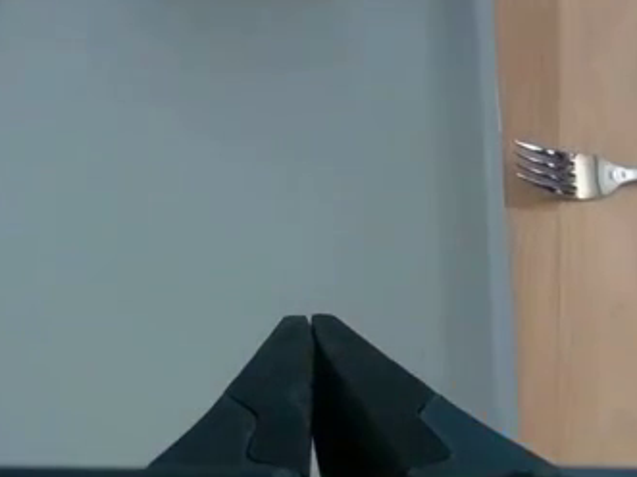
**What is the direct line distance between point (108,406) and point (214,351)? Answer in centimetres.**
6.5

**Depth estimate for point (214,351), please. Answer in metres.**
0.333

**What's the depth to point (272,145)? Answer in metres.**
0.365

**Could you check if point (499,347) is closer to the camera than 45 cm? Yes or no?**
yes

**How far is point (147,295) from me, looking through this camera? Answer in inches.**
13.5

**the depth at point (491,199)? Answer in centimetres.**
35.0

